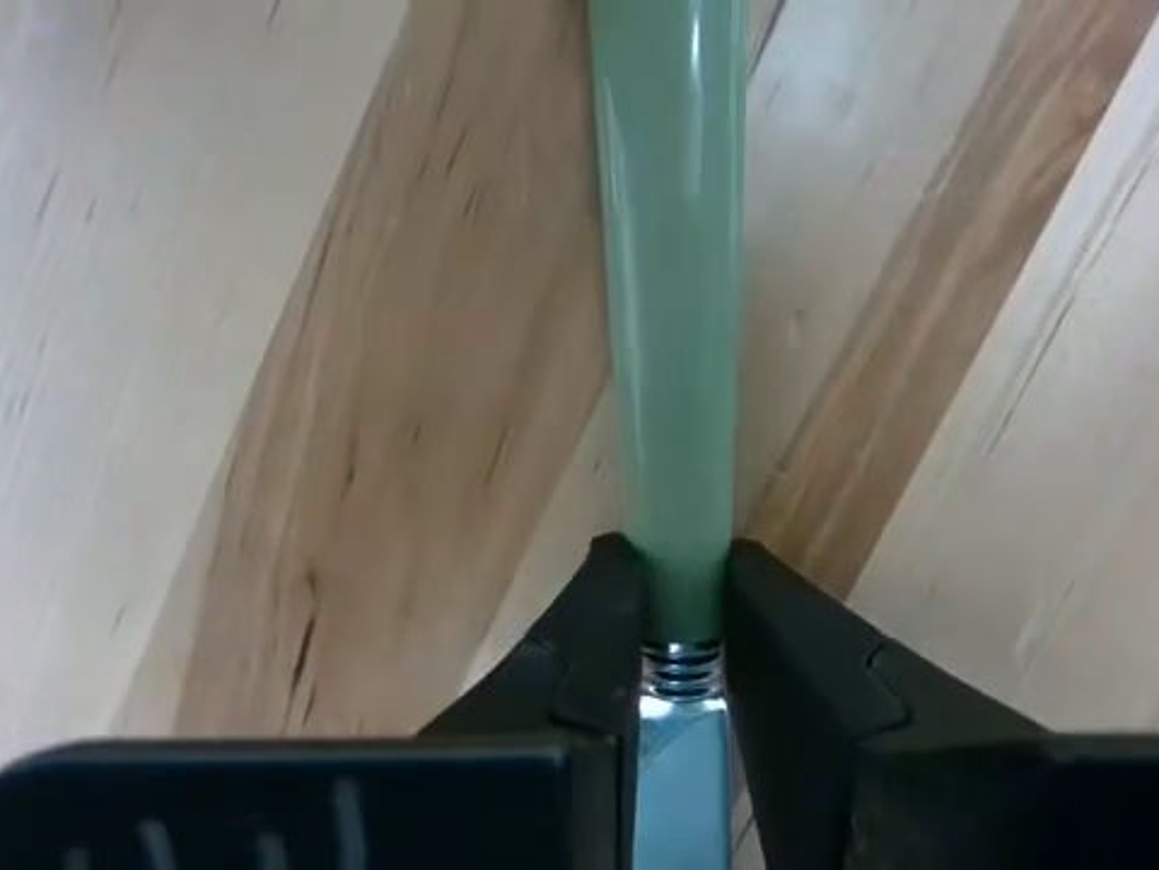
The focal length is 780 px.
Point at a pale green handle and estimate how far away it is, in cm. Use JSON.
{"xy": [667, 39], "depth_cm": 8.1}
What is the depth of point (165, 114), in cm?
8.7
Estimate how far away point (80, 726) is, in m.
0.10
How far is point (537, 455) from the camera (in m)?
0.09
